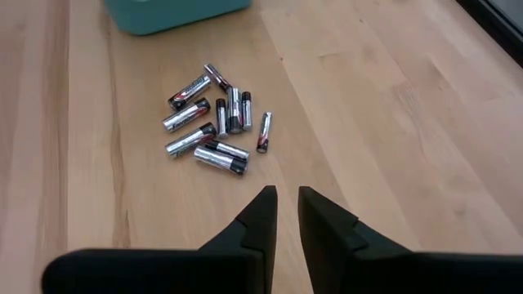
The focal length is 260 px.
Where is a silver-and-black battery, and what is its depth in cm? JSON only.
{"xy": [213, 145], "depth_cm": 25.2}
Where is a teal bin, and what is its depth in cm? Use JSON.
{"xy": [142, 16], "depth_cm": 29.0}
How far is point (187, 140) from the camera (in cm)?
24.9
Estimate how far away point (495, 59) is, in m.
0.35
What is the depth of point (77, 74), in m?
0.29
